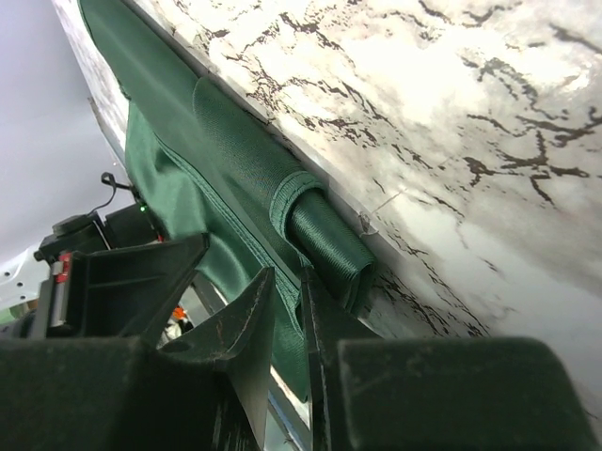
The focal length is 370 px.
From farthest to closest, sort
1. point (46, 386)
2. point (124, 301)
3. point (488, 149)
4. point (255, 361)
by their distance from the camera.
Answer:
point (124, 301)
point (255, 361)
point (488, 149)
point (46, 386)

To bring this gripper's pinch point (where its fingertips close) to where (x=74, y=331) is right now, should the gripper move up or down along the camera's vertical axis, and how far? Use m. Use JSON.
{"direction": "down", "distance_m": 0.043}

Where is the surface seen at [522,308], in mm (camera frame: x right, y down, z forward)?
(45, 17, 75)

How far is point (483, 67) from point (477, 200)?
2.5 cm

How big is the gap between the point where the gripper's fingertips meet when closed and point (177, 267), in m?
0.12

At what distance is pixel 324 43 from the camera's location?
89 millimetres

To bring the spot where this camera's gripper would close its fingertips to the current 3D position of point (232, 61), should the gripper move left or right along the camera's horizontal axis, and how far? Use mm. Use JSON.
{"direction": "left", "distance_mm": 20}

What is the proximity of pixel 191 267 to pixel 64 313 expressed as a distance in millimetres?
78

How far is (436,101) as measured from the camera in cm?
7.1

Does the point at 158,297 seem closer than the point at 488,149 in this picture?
No

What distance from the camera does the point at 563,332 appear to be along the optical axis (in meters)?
0.07

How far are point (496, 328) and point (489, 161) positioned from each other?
4.0cm

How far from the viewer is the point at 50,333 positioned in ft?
0.71

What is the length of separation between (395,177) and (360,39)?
32mm

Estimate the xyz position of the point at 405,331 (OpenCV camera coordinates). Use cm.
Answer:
(3.2, 3.3, 11.7)

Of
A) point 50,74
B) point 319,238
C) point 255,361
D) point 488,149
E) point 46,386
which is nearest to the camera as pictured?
point 46,386

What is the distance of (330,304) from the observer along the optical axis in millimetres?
103

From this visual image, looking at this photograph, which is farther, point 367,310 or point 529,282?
point 367,310

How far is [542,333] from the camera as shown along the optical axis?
0.242ft

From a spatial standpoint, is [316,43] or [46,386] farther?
[316,43]

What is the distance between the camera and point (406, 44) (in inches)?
2.78

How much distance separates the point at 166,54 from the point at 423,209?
0.15 m

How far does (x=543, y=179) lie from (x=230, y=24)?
0.11 metres

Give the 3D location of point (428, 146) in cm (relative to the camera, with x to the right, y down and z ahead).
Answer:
(2.6, -1.7, 7.7)

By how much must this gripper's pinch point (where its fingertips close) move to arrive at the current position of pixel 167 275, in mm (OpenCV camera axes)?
(-84, 12, 95)

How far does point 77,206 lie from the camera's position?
788 millimetres

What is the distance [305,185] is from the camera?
0.12 meters
